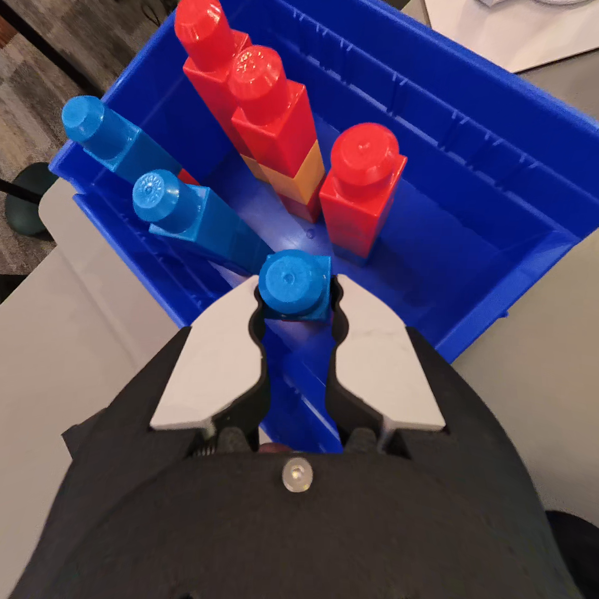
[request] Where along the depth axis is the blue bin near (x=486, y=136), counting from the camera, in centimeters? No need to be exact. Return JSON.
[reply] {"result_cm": 15}
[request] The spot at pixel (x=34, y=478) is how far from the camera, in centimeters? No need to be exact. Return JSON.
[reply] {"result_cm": 33}
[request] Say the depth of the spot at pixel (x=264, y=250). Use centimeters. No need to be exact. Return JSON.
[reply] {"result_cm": 22}
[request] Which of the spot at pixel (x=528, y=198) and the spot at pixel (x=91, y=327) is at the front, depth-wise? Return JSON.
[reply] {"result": "spot at pixel (x=528, y=198)"}
